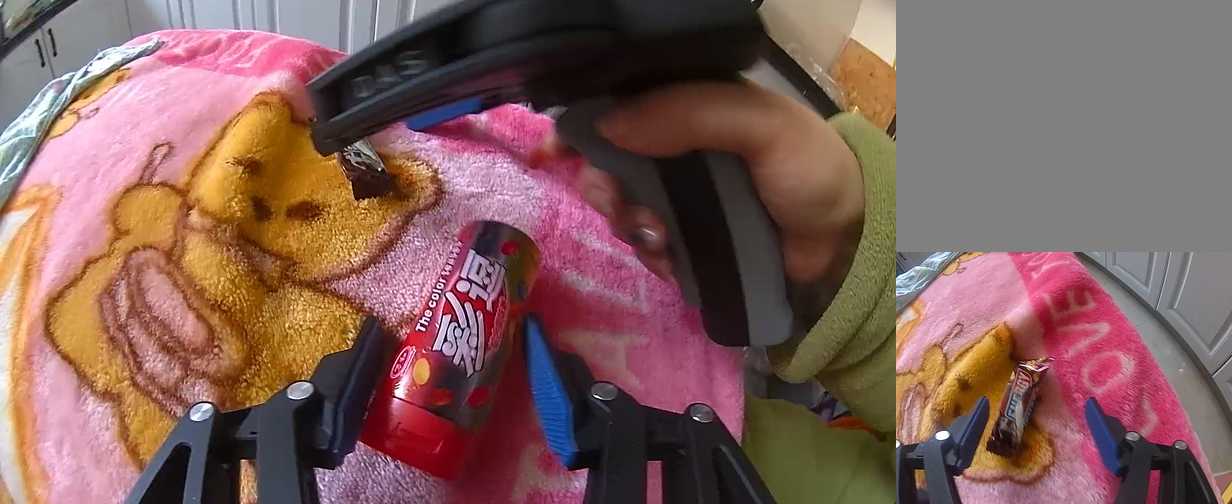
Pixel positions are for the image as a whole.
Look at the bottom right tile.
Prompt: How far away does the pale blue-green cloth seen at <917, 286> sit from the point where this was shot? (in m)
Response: 0.322 m.

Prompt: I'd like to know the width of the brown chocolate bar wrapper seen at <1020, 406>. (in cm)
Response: 2.3 cm.

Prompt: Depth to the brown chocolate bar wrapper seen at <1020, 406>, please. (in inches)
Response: 5.0 in.

